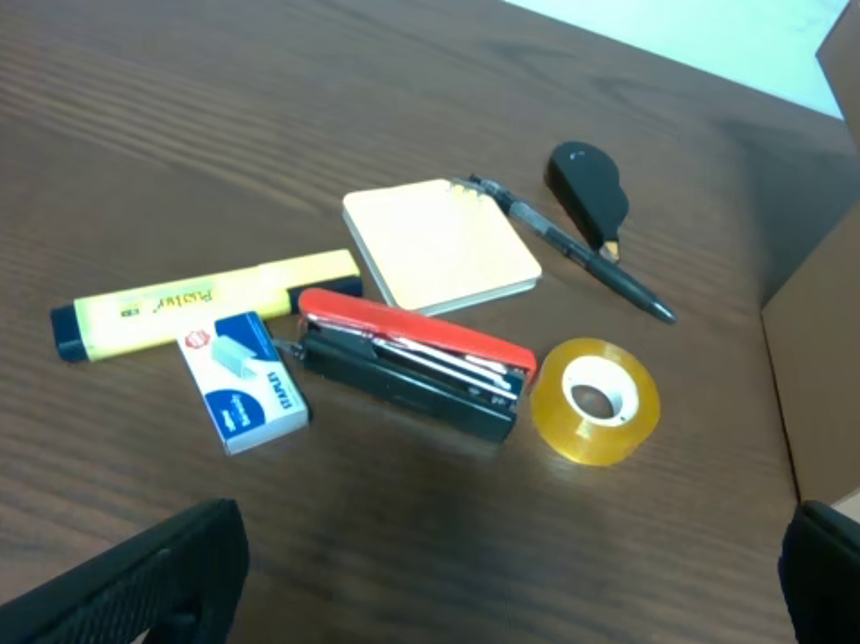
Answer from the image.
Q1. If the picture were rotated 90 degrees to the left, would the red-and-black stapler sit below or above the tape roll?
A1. below

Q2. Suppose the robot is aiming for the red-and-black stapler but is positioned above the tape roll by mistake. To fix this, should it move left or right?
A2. left

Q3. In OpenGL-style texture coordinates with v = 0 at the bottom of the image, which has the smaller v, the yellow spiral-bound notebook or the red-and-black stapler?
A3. the red-and-black stapler

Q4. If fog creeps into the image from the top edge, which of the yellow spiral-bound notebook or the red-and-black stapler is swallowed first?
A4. the yellow spiral-bound notebook

